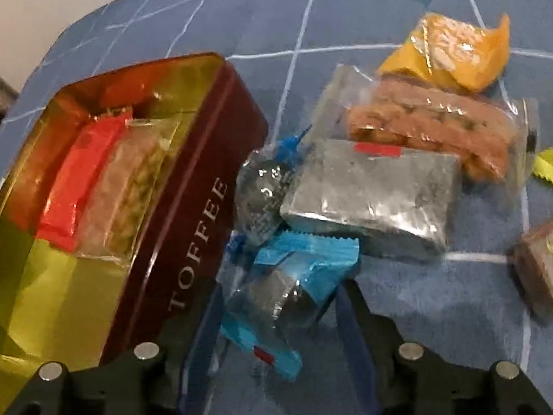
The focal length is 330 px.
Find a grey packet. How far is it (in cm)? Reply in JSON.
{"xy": [387, 197], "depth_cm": 11.2}
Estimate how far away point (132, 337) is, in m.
0.104
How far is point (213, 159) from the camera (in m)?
0.138
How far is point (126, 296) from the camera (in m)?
0.103
